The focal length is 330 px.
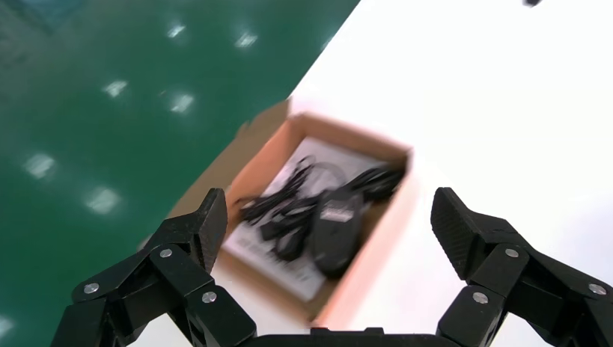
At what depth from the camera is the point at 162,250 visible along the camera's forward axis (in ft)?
0.35

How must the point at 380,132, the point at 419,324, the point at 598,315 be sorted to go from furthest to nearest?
1. the point at 380,132
2. the point at 419,324
3. the point at 598,315

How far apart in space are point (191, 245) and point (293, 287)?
0.30 m

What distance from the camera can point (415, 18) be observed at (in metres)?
0.61

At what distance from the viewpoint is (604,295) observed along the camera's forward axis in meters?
0.09

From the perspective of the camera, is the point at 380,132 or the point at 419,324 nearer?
the point at 419,324

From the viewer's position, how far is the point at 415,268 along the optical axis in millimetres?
370

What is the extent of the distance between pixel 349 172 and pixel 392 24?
1.115 ft

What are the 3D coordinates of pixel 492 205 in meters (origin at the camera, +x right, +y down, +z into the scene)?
(0.225, 0.039, 0.388)

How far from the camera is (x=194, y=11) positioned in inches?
74.75

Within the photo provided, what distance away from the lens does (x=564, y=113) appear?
43.1 centimetres

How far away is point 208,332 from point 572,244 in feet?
1.36

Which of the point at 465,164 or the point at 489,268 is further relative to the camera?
the point at 465,164

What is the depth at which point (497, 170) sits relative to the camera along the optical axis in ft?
1.34

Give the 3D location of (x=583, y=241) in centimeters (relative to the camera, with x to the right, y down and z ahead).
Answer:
(29.9, 7.4, 34.3)

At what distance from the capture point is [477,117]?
45.9 cm

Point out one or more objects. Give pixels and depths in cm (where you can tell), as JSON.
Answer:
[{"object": "cable", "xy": [288, 200]}, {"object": "box", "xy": [374, 240], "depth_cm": 36.9}, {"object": "mouse", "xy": [335, 227], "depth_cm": 36.8}]

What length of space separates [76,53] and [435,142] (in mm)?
2105
